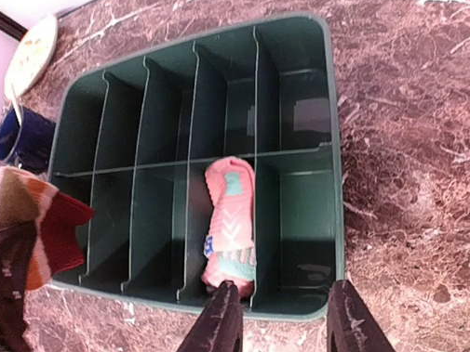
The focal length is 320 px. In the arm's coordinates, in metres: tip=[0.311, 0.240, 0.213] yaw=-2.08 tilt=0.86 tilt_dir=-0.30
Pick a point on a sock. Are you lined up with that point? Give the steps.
Sock: at (56, 214)
Spot straight below the gripper: (341, 259)
Error right in the image ≈ -0.209 m
Error up in the image ≈ 0.029 m
Image right, in the arm's axes = (cos(yaw), sin(yaw)) = (cos(-2.08), sin(-2.08)) = (-0.487, -0.873)
Image up, in the arm's axes = (-sin(yaw), cos(yaw)) = (0.873, -0.487)
Move = error right * image right + error up * image up = -0.209 * (-0.487, -0.873) + 0.029 * (0.873, -0.487) = (0.127, 0.168) m
Target = tip + move = (0.311, 0.240) + (0.127, 0.168) = (0.438, 0.408) m
Length of the move = sqrt(0.127^2 + 0.168^2) = 0.211 m
Lined up (within 0.02 m)? 0.211 >= 0.02, so no
